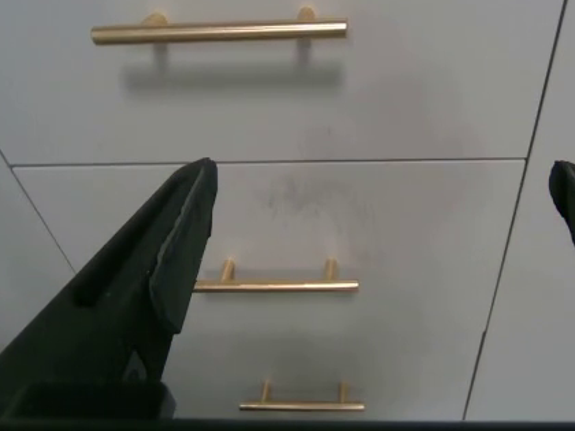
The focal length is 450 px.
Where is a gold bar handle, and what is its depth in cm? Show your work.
Pixel: (308, 28)
Endpoints: (92, 29), (346, 22)
Span in pixels = √((346 − 92)² + (29 − 22)²) = 254 px
Physical span ≈ 15.3 cm
Depth = focal length × physical span ÷ span in pixels = 450 × 15.3 ÷ 254 = 27.1 cm
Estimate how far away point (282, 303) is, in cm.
47.8
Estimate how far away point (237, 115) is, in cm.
33.6
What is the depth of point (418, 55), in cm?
31.3
